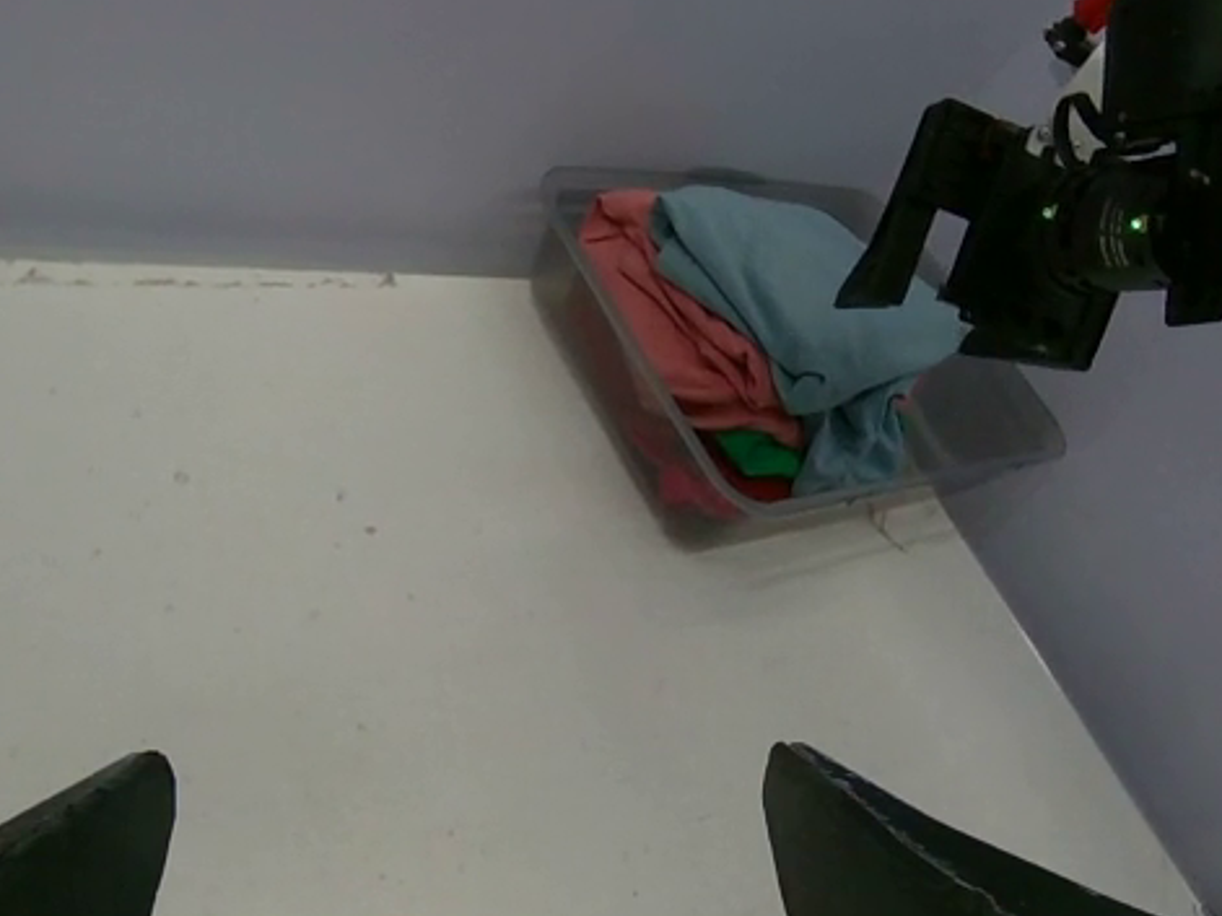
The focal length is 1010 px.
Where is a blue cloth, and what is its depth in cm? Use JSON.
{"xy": [764, 263], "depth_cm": 67.0}
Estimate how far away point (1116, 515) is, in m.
0.815
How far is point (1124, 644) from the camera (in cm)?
82.2
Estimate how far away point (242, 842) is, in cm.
46.3
